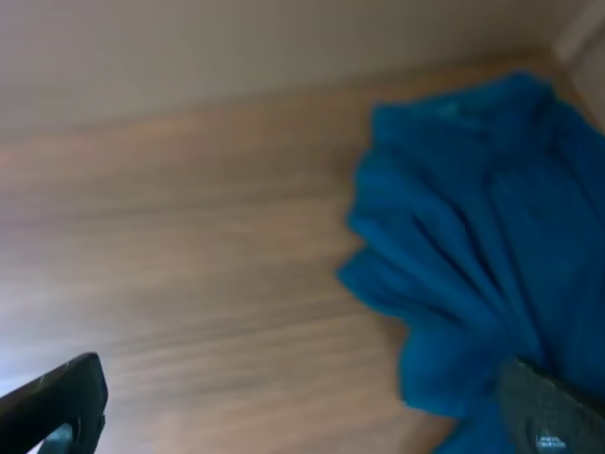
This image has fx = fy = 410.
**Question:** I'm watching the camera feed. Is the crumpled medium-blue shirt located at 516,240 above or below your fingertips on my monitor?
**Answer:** The crumpled medium-blue shirt located at 516,240 appears above the fingertips in the picture.

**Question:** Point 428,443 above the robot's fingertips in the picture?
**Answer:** No.

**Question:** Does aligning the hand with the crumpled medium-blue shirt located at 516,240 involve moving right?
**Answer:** yes

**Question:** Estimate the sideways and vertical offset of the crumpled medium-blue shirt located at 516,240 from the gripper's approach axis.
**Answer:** It's 18.0 cm to the right and 8.9 cm down in the gripper's frame.

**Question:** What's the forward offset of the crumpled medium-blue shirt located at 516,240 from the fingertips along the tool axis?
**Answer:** Close to 25.0 cm.

